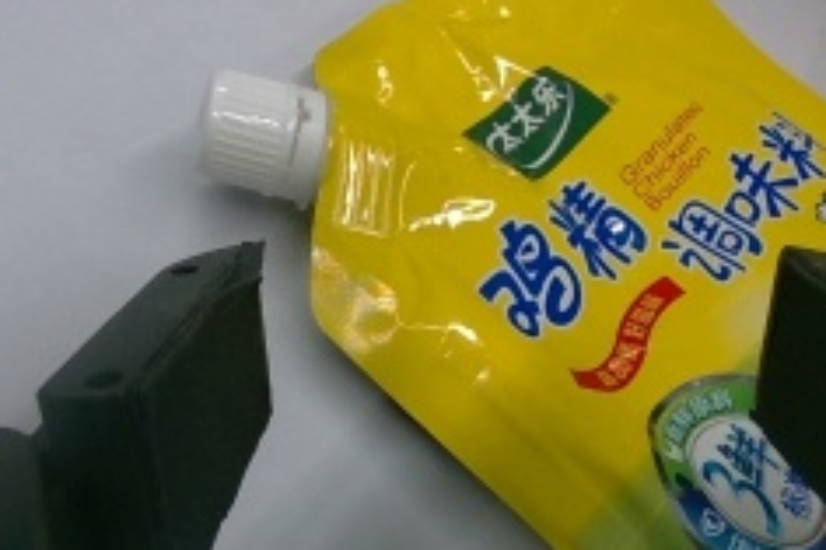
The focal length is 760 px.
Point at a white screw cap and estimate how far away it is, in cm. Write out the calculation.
Location: (264, 117)
Endpoints: (204, 122), (323, 151)
Apparent size = sqrt((323 - 204)^2 + (151 - 122)^2) = 122 px
True size: about 2.0 cm
Distance = focal length * true size / apparent size = 760 * 2.0 / 122 = 12.5 cm
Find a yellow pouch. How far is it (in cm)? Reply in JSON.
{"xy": [589, 159], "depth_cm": 16.6}
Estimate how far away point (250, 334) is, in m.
0.092
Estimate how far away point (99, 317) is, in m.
0.130
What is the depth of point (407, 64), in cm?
16.2
